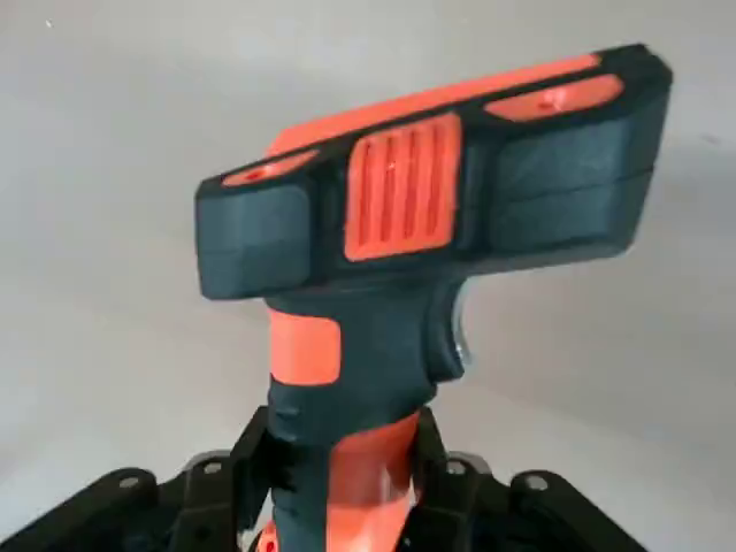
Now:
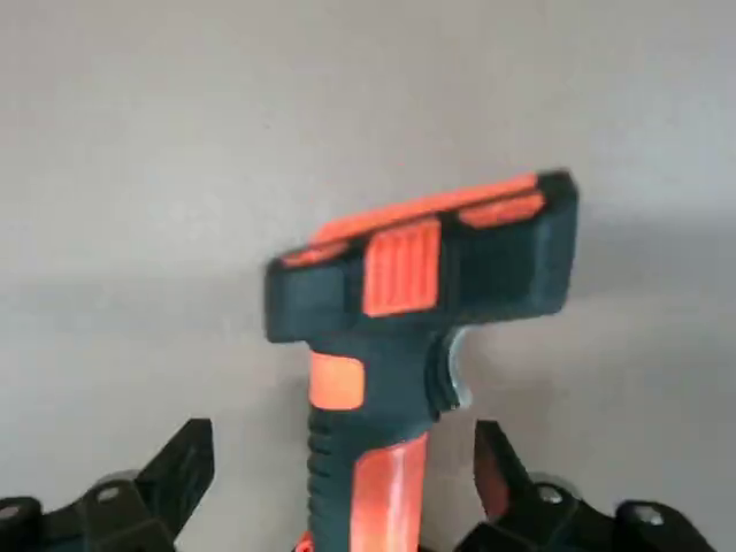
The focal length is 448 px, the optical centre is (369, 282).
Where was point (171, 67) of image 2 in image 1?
[227, 49]
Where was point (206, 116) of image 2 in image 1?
[240, 86]
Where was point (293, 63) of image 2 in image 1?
[293, 72]
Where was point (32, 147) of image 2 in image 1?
[141, 69]
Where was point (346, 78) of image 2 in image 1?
[319, 92]
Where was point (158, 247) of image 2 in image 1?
[202, 151]
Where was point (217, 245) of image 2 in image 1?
[234, 161]
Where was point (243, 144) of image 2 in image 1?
[257, 109]
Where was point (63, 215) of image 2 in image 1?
[153, 115]
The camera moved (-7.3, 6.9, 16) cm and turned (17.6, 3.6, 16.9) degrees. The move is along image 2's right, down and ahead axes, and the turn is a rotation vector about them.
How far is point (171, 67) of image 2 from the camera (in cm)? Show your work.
Same point in image 1: (227, 49)
Lens distortion: small
Corrected for the turn = (227, 49) rotated by (-17.6, -3.6, -16.9) degrees = (171, 249)
Shift in y = 249 - 67 = 182 px
Pixels from centre = 249 - 282 = -33 px
Depth = (focal length * move down - pixels from centre * move ahead) / shift = (448 * 6.9 - (-33) * 16) / 182 = (3091.2 - (-528)) / 182 = 3619.2 / 182 = 19.9 cm
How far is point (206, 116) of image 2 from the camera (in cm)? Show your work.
Same point in image 1: (240, 86)
Lens distortion: small
Corrected for the turn = (240, 86) rotated by (-17.6, -3.6, -16.9) degrees = (189, 277)
Shift in y = 277 - 116 = 161 px
Pixels from centre = 277 - 282 = -5 px
Depth = (focal length * move down - pixels from centre * move ahead) / shift = (448 * 6.9 - (-5) * 16) / 161 = (3091.2 - (-80)) / 161 = 3171.2 / 161 = 19.7 cm
